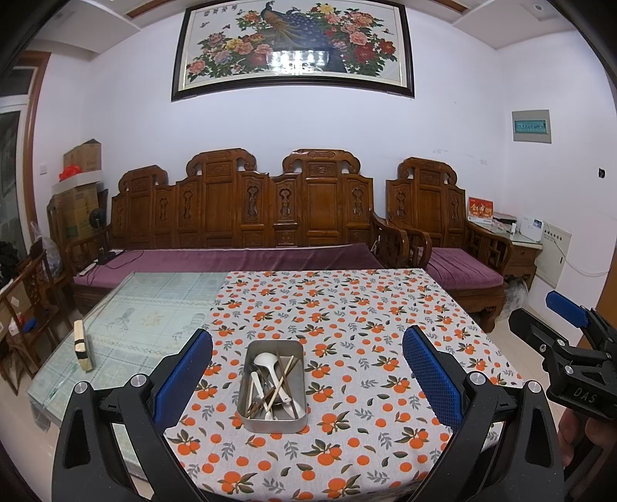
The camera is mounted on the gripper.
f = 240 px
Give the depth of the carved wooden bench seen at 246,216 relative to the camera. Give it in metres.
1.55

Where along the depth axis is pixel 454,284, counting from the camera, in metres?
1.07

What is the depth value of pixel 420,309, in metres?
0.71

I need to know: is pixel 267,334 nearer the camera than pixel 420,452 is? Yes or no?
no

